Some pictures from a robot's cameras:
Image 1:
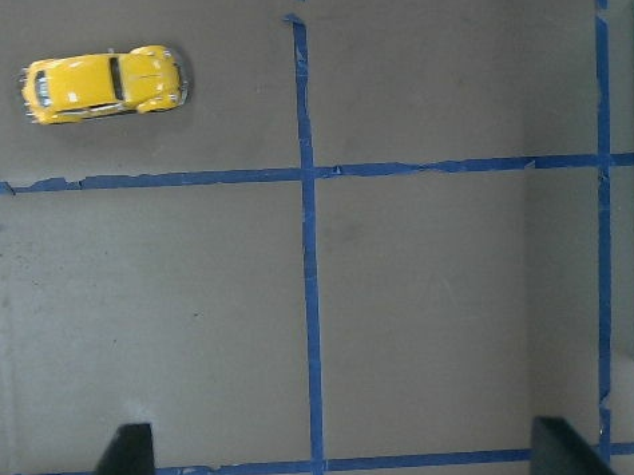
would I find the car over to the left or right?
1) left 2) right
1
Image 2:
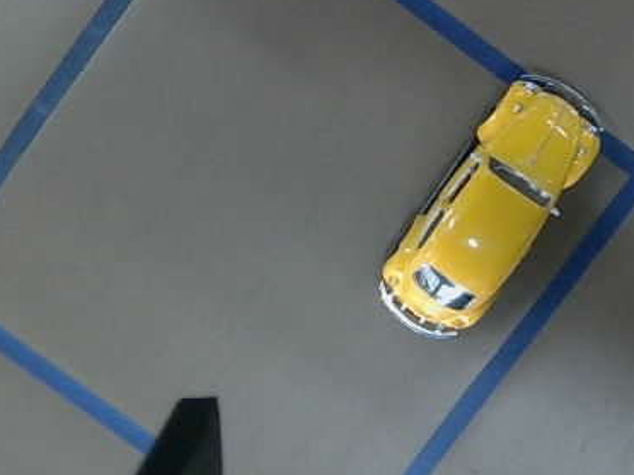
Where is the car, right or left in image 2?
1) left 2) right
2
